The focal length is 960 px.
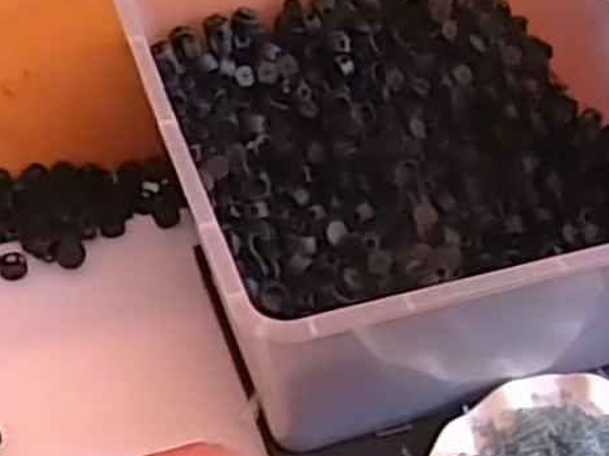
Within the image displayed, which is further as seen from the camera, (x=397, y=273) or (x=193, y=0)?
(x=193, y=0)

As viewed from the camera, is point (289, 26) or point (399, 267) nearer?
point (399, 267)

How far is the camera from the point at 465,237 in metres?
0.567

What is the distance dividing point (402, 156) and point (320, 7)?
0.369 feet

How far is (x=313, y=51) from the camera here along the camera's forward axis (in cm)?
62.2

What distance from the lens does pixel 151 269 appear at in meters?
0.612

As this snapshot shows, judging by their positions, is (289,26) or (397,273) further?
(289,26)

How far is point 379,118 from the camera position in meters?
0.616

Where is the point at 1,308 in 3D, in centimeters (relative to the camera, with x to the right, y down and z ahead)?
(-18.0, 4.8, 58.4)

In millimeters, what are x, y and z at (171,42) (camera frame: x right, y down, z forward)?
(-82, -115, 603)

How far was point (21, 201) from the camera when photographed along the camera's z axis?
0.647 metres

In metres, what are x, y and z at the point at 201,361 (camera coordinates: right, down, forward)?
(-0.059, 0.077, 0.557)

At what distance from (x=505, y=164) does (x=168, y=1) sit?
0.775ft

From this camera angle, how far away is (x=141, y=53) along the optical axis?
528 mm

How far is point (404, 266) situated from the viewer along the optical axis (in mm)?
532

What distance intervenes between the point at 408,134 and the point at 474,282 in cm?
21.2

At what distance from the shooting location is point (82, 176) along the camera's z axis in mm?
675

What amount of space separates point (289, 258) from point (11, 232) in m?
0.202

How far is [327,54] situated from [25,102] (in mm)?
198

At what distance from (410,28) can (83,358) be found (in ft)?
0.975

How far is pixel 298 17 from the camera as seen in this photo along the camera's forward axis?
625 millimetres
